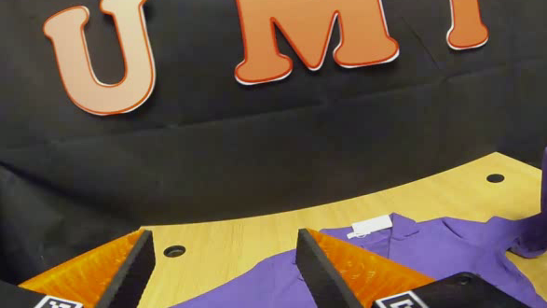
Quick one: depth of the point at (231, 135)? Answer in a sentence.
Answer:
The point at (231, 135) is at a depth of 72 cm.
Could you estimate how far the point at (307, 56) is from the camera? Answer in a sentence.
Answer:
The camera sees the point at (307, 56) at a depth of 63 cm.
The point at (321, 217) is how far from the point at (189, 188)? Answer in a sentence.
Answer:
The 3D distance between the point at (189, 188) and the point at (321, 217) comes to 37 cm.
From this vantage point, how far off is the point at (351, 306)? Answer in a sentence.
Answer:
Seen from the camera, the point at (351, 306) lies at a depth of 9 cm.
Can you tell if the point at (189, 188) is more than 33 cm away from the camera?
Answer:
yes
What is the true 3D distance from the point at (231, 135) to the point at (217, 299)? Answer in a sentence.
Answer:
Taking depth into account, the point at (231, 135) and the point at (217, 299) are 43 cm apart.
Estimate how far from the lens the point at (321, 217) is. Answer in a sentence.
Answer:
The camera is separated from the point at (321, 217) by 79 cm.
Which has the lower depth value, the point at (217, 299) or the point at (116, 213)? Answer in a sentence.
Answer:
Between the point at (217, 299) and the point at (116, 213), the lens is nearest to the point at (217, 299).
